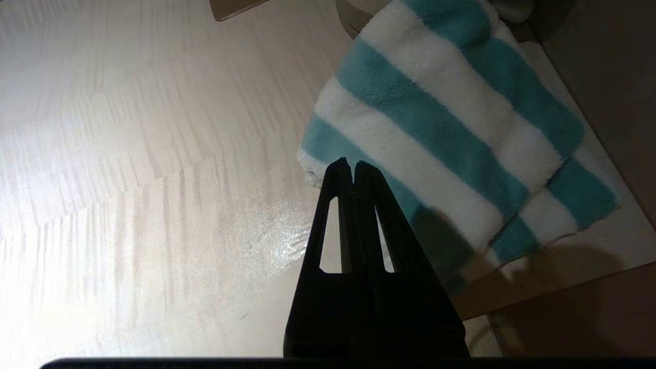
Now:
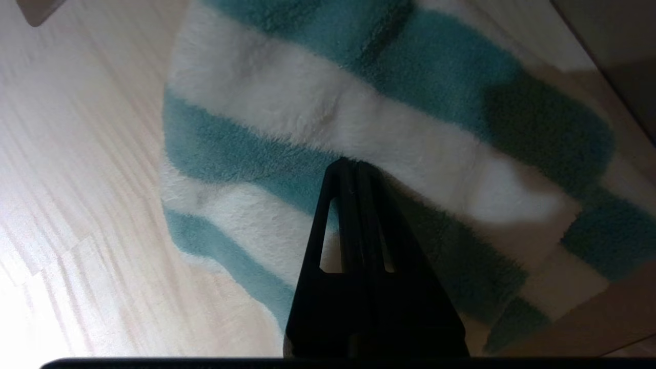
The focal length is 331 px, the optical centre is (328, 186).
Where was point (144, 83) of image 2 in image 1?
[286, 67]
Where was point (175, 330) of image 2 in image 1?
[259, 234]
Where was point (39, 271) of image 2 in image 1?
[162, 177]
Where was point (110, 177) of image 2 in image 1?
[242, 121]
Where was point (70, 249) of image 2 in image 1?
[193, 164]
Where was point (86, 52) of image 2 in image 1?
[250, 41]
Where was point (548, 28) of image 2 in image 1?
[555, 83]
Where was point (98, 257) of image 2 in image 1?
[213, 173]
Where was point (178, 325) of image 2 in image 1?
[263, 230]
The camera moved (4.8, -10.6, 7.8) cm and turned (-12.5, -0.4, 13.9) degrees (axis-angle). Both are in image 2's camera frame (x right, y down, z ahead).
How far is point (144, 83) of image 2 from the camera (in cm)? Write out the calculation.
Match in image 1: (286, 67)
Lens distortion: small
With the camera's turn undone = (286, 67) rotated by (12.5, 0.4, -13.9) degrees = (244, -6)
Parallax in x = 244 − 144 = 100 px
Pixels from centre = 244 − 328 = -84 px
Depth = (focal length × move right − pixels from centre × move ahead) ÷ parallax = (331 × 4.8 − (-84) × 7.8) ÷ 100 = (1588.8 − (-655.2)) ÷ 100 = 2244 ÷ 100 = 22.4 cm
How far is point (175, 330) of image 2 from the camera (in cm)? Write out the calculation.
Match in image 1: (259, 234)
Lens distortion: small
With the camera's turn undone = (259, 234) rotated by (12.5, 0.4, -13.9) degrees = (267, 177)
Parallax in y = 177 − 330 = -153 px
Pixels from centre = 177 − 186 = -9 px
Depth = (focal length × move down − pixels from centre × move ahead) ÷ parallax = (331 × (-10.6) − (-9) × 7.8) ÷ (-153) = (-3508.6 − (-70.2)) ÷ (-153) = -3438.4 ÷ (-153) = 22.5 cm
